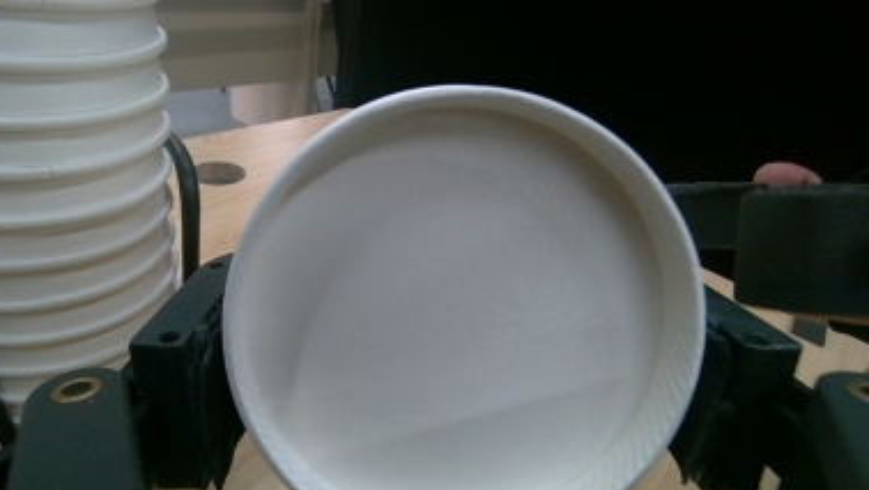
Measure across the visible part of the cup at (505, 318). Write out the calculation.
Physical size ≈ 7.1 cm
Endpoints: (224, 318), (704, 318)
Size in pixels = 704 − 224 = 480 px
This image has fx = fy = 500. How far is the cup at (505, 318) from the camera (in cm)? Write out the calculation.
Depth = focal length × physical size / size in pixels = 500 × 7.1 / 480 = 7.4 cm
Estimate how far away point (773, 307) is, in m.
0.094
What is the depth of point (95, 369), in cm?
7.3
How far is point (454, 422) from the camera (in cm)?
8.2
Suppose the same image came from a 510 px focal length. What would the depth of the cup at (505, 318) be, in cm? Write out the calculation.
Depth = focal length × physical size / size in pixels = 510 × 7.1 / 480 = 7.5 cm
